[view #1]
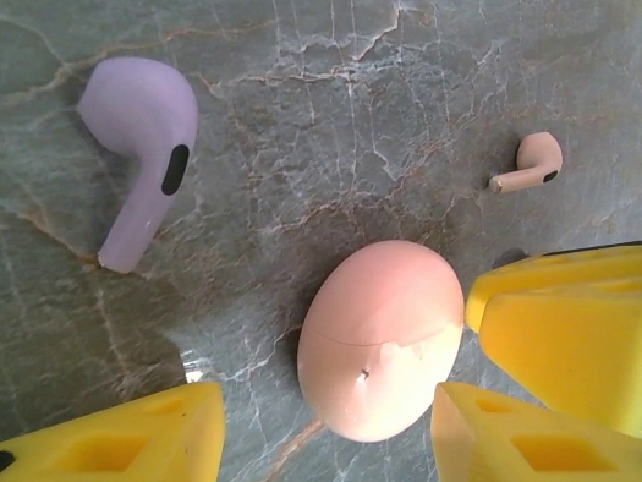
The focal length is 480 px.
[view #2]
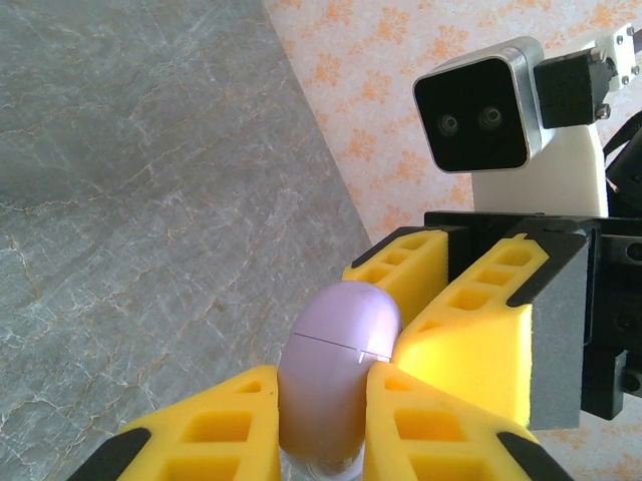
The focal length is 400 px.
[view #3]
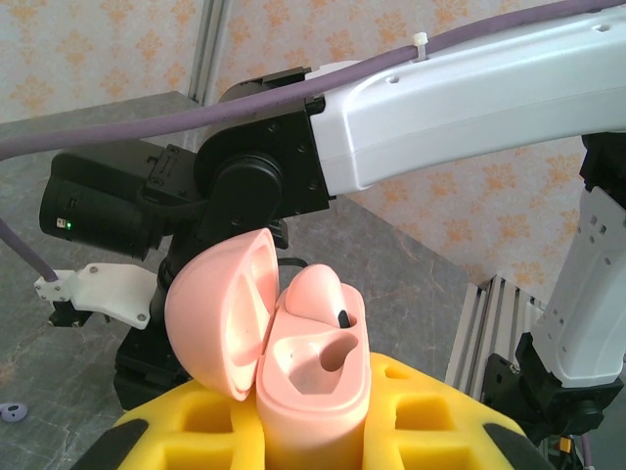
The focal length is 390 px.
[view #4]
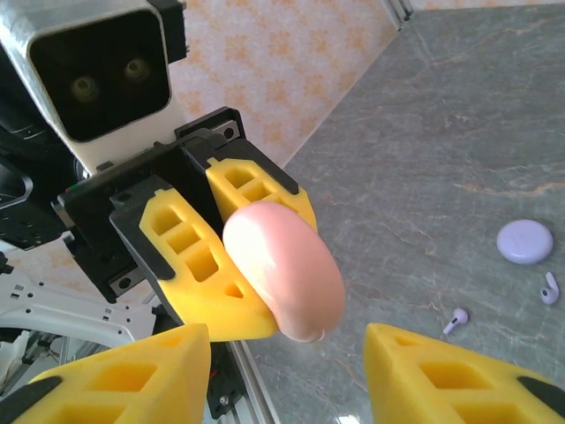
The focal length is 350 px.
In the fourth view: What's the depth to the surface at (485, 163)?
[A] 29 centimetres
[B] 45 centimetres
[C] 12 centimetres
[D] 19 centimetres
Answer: [B] 45 centimetres
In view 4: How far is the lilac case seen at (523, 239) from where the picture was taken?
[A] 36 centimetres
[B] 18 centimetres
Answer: [A] 36 centimetres
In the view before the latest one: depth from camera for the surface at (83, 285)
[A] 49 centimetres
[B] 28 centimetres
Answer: [B] 28 centimetres
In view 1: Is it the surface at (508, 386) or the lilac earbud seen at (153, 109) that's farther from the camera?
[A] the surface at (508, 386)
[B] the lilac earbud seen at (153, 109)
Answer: [A] the surface at (508, 386)
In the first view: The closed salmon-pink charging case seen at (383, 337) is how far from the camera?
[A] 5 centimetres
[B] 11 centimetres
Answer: [B] 11 centimetres
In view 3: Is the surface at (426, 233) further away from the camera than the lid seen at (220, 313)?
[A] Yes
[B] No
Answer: [A] Yes
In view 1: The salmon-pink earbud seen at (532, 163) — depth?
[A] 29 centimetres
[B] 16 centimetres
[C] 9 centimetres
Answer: [B] 16 centimetres
